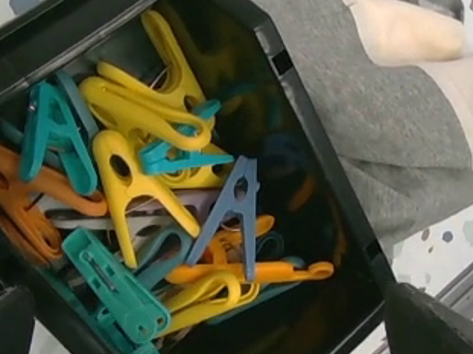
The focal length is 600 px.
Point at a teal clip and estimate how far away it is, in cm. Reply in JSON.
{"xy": [154, 157], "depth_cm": 23.6}
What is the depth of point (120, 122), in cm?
24.0
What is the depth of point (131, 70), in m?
0.258
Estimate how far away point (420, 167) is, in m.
0.311
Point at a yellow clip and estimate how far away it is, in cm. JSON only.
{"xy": [123, 111], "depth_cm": 23.8}
